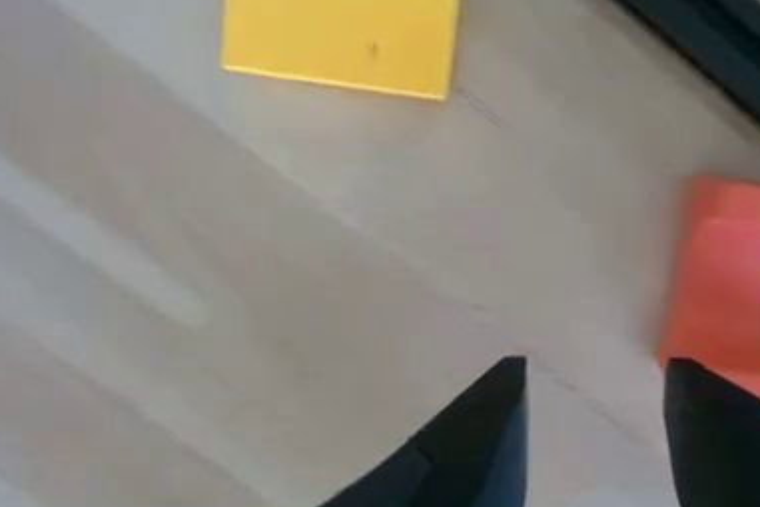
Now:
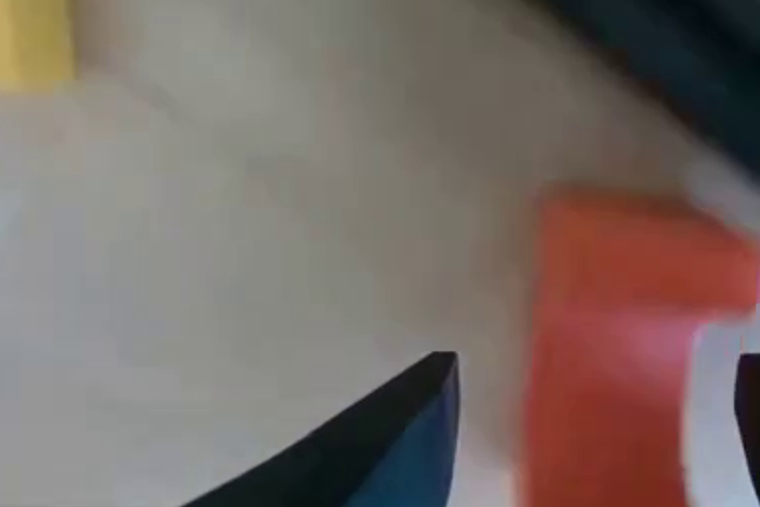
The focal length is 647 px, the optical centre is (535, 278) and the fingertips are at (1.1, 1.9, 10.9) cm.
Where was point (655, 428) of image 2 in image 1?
[755, 307]
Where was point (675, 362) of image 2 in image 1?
out of view
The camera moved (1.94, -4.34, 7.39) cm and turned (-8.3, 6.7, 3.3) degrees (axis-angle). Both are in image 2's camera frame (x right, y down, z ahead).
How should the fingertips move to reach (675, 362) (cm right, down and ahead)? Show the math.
In image 1: out of view, so can't triangulate
Depth ≈ 11.1 cm
Right of the camera = (x − centre x) × depth ÷ focal length = (675 − 535) × 11.1 ÷ 647 = 2.4 cm
Down from the camera = (y − centre y) × depth ÷ focal length = (362 − 278) × 11.1 ÷ 647 = 1.4 cm
Offset = (right, down, depth) − fingertips = (2.4, 1.4, 11.1) − (1.1, 1.9, 10.9) = (1.3, -0.5, 0.2) cm
Would the fingertips close on that exact spot? yes
